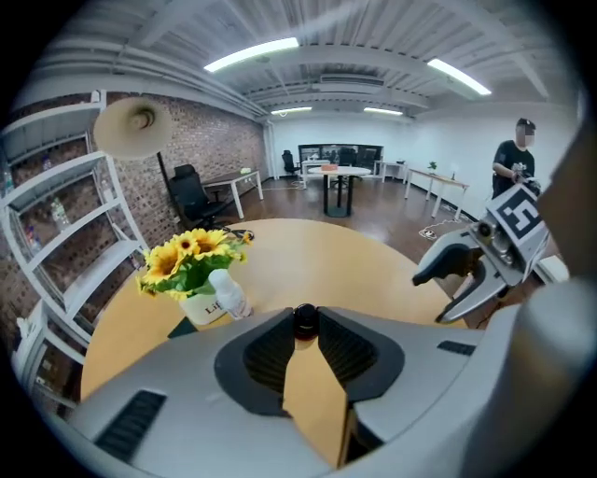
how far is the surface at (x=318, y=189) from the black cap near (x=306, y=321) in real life 412.8 centimetres.
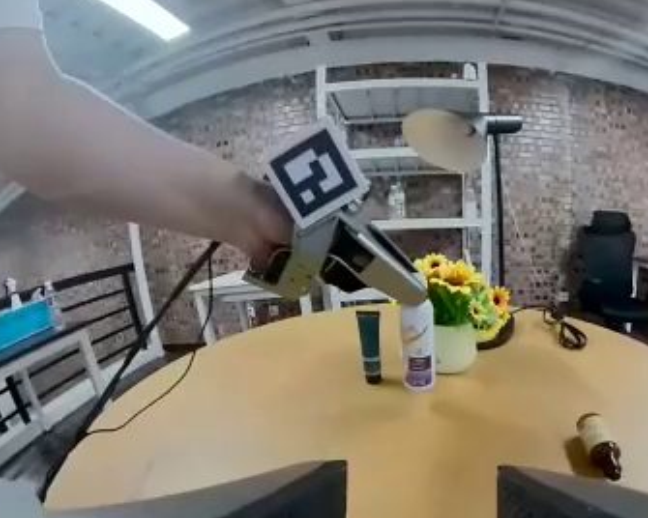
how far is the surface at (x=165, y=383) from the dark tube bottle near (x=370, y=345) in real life 40.6 centimetres.
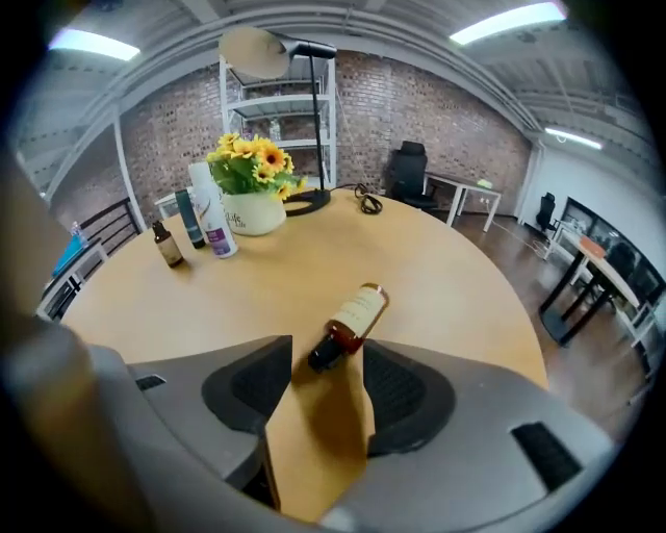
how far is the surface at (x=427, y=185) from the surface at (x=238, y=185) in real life 287.4 centimetres.
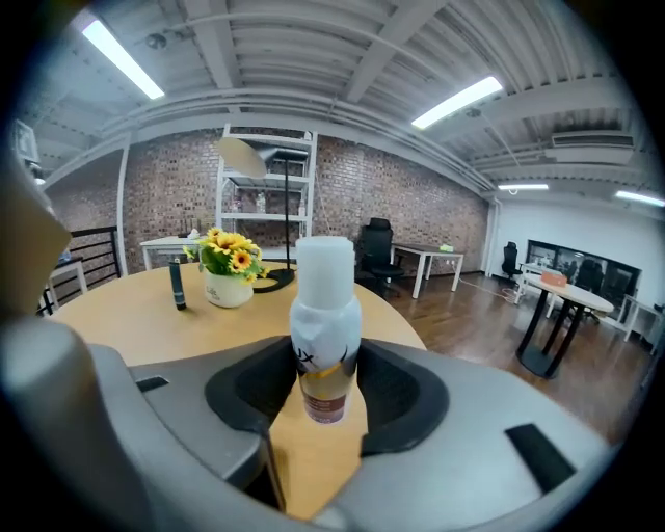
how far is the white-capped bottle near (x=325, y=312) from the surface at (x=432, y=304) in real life 254.7 centimetres.
